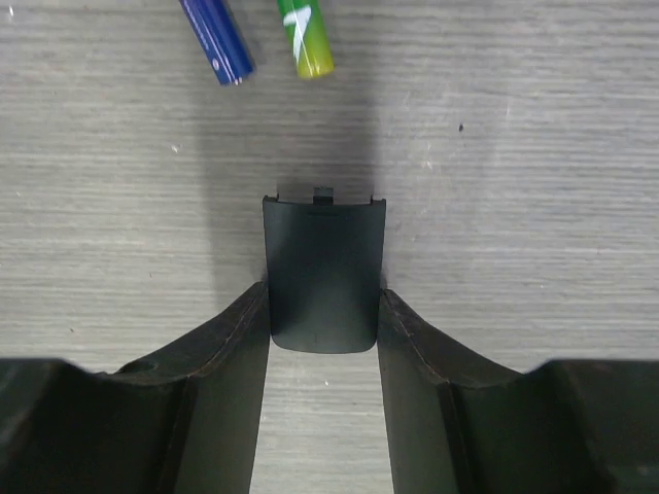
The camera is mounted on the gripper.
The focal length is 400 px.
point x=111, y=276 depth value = 14.7 cm
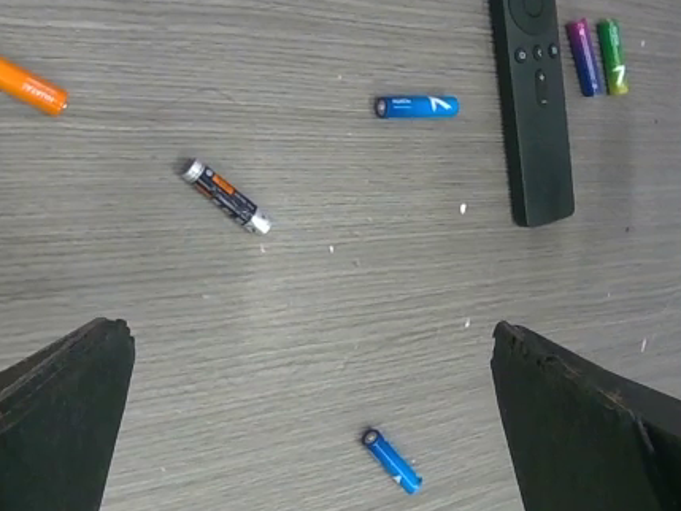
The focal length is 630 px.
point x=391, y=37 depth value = 29.4 cm
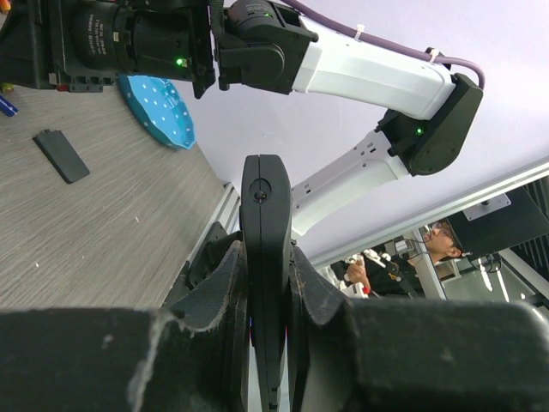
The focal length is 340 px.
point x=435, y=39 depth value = 69.4 cm
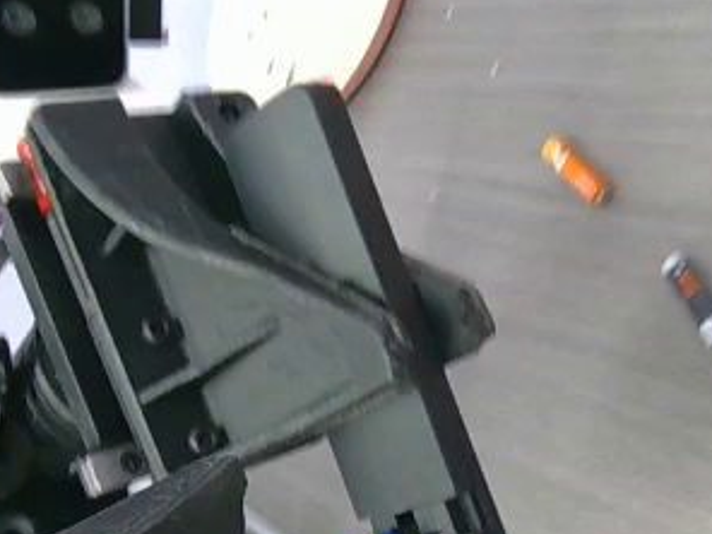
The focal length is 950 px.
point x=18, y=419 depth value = 31.5 cm
